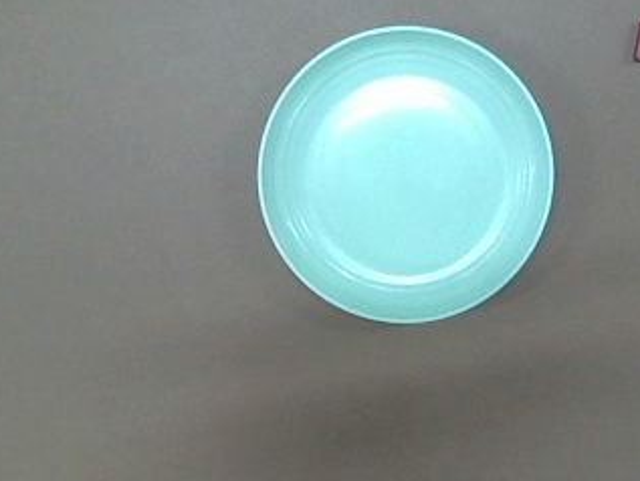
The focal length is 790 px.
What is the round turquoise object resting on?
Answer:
The plate is resting on a plain grey-brown surface.
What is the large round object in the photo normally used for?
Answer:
Serving or holding food
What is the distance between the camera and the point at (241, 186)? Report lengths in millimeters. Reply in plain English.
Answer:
Estimated at 556 mm.
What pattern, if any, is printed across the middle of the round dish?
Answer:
None, it is plain
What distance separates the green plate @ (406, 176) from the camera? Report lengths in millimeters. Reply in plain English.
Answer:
The green plate @ (406, 176) sits about 537 mm away.
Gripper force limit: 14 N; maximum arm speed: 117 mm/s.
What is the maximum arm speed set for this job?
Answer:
The maximum arm speed is 117 mm/s.
